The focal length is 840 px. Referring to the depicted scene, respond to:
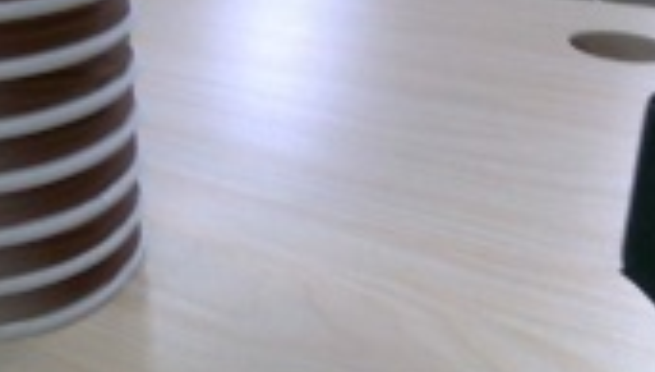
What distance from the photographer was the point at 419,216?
0.27 meters

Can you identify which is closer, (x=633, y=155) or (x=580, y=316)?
(x=580, y=316)

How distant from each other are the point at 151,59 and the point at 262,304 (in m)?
0.20

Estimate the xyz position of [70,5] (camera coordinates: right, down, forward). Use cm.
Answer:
(-5.8, -4.1, 18.0)

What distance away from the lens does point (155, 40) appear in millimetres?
418

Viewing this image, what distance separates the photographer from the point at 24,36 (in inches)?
6.94

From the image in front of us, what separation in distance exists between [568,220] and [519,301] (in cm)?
5.1

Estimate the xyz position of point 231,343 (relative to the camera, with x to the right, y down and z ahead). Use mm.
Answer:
(-24, 39, 212)

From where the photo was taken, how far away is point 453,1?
0.50 meters

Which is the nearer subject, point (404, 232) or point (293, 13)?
point (404, 232)

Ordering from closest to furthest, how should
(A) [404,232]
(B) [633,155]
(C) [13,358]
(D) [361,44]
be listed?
(C) [13,358]
(A) [404,232]
(B) [633,155]
(D) [361,44]

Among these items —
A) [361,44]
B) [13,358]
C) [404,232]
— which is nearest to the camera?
[13,358]

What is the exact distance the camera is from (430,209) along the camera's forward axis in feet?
0.91

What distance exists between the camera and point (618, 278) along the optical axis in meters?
0.25

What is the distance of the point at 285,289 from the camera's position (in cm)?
23.4

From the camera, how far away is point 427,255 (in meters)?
0.25

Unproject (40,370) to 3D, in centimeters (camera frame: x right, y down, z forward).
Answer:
(-6.9, 4.4, 19.8)

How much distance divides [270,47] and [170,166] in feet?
0.44

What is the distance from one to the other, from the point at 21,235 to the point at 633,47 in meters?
0.34

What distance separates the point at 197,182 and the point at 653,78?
228 mm

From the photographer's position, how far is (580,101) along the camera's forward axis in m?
0.37

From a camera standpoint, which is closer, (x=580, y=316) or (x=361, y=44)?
(x=580, y=316)
